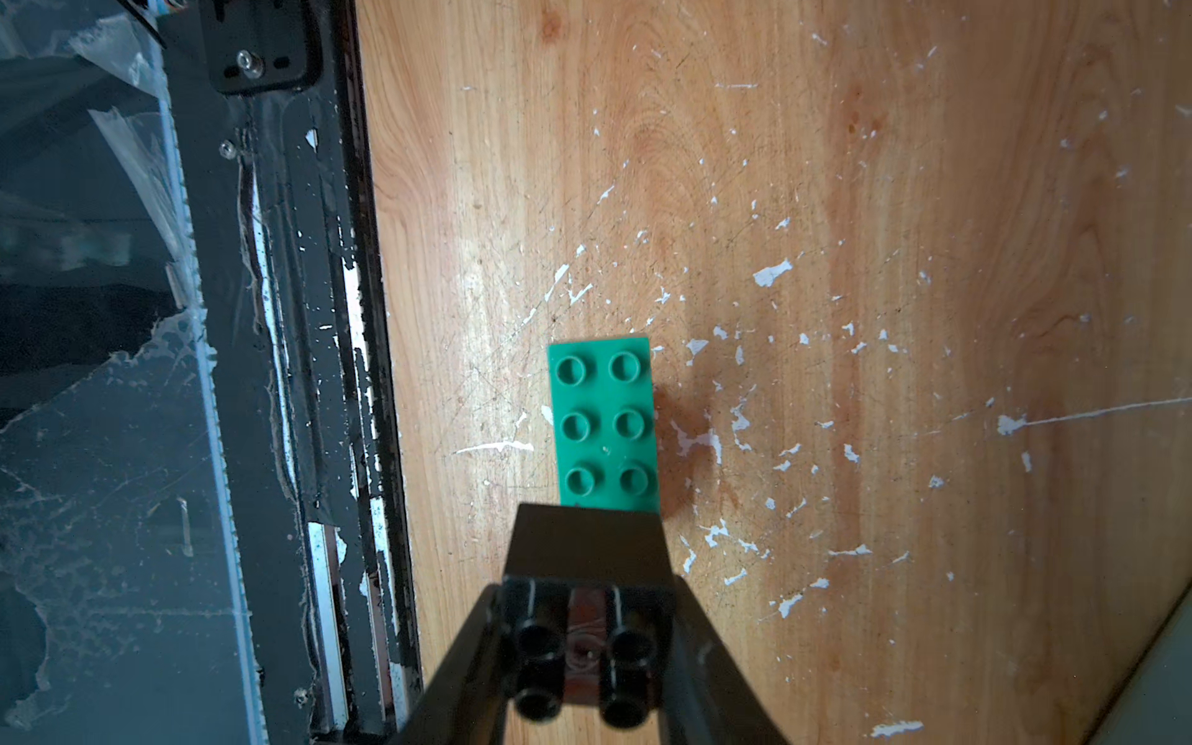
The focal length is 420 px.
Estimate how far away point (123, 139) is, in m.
0.275
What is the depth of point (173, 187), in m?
0.274
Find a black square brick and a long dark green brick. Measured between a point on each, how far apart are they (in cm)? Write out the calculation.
Black square brick: at (590, 542), depth ≈ 8.6 cm
Long dark green brick: at (603, 419), depth ≈ 12.9 cm
Offset in the image plane ≈ 1.9 cm
Depth offset = 12.9 − 8.6 = 4.3 cm
Distance = √(offset in the image plane² + depth offset²) = √(1.9² + 4.3²) = 4.7 cm
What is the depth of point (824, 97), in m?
0.215
